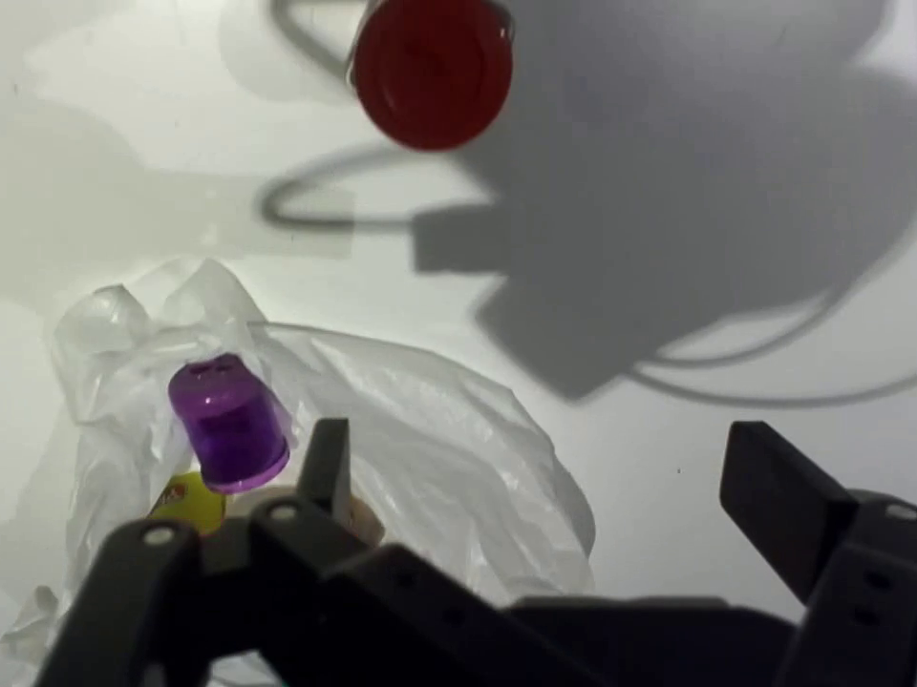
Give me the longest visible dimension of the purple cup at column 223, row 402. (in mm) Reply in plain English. Measured along its longest side, the purple cup at column 223, row 402 is about 67 mm.
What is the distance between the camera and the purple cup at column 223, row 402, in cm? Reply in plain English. The estimated depth of the purple cup at column 223, row 402 from the camera is 32.8 cm.
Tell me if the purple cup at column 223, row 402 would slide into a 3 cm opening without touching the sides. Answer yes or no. no
